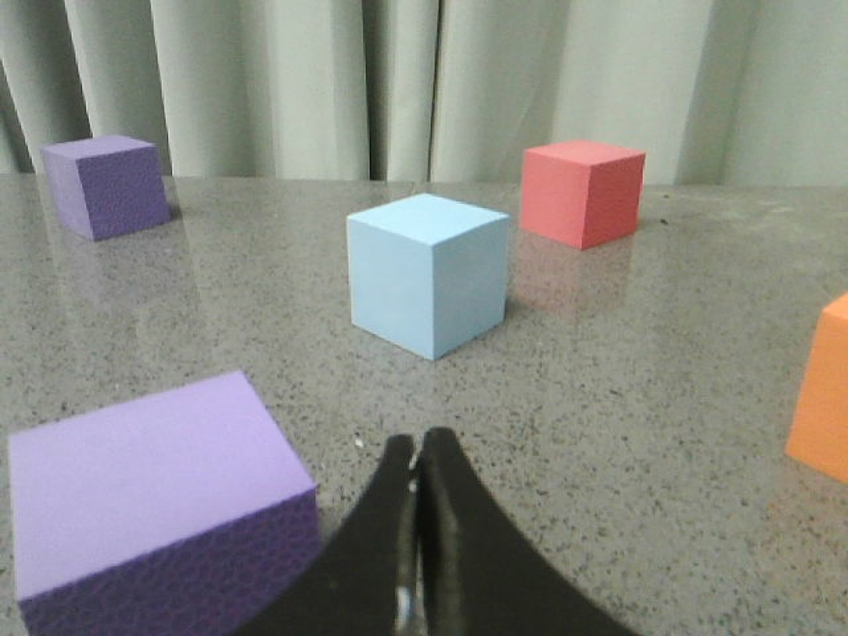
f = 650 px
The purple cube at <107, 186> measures 0.080 m across.
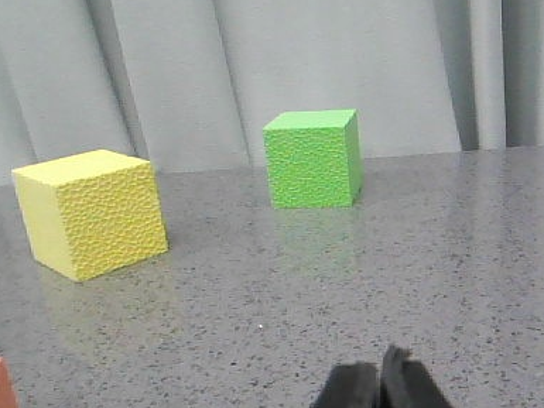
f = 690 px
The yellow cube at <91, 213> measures 0.082 m across.
